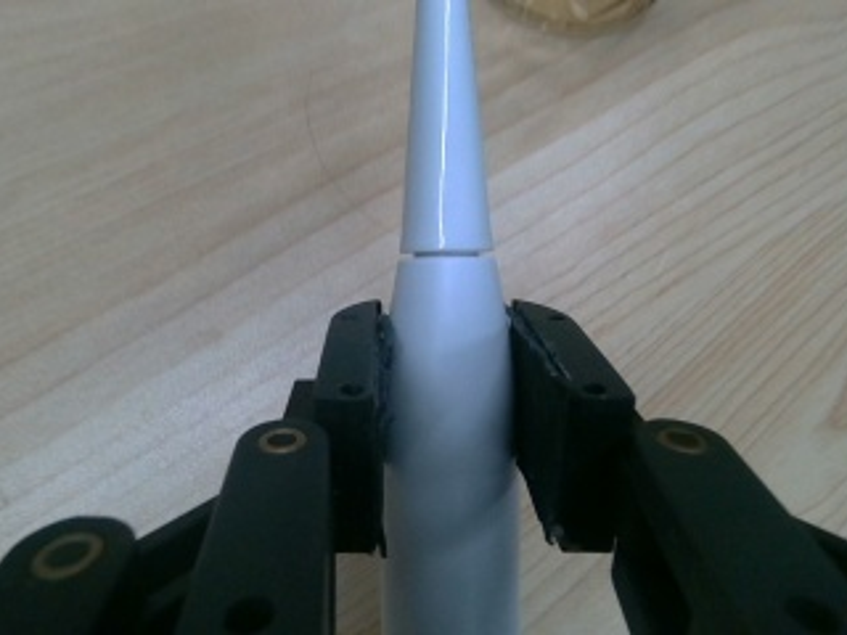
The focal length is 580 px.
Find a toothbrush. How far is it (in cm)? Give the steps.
Position in the image: (451, 588)
Opposite edges: (393, 317), (506, 317)
Size in pixels = 506 − 393 = 113 px
Real size ≈ 1.9 cm
Distance from the camera = focal length × real size ÷ size in pixels = 580 × 1.9 ÷ 113 = 9.8 cm
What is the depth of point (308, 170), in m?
0.16
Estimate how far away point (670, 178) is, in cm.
16.9
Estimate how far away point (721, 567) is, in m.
0.05
